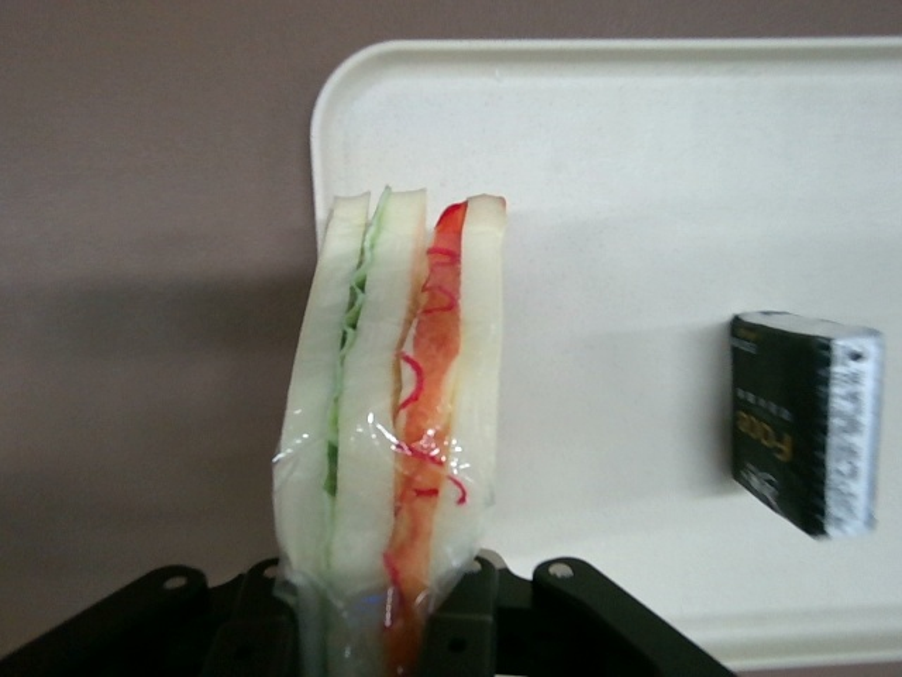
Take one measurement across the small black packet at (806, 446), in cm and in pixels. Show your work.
Physical size ~ 7.7 cm
Opposite edges: (806, 318), (806, 533)
Apparent size = 533 - 318 = 215 px
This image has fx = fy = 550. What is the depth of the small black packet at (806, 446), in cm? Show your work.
Depth = focal length * physical size / apparent size = 550 * 7.7 / 215 = 19.7 cm
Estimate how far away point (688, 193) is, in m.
0.22
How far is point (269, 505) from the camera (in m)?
0.23
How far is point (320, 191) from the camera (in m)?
0.21
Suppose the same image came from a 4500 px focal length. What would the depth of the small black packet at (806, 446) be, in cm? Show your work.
Depth = focal length * physical size / apparent size = 4500 * 7.7 / 215 = 161.2 cm
